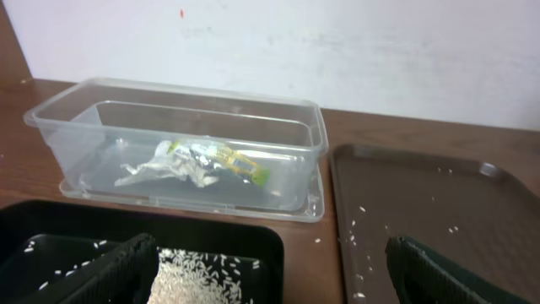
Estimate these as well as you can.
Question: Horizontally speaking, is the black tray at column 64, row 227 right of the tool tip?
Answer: Nope.

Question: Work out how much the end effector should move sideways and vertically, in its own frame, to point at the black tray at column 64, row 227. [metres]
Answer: Left by 0.213 metres; down by 0.119 metres.

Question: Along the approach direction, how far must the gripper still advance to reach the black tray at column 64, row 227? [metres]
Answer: 0.144 metres.

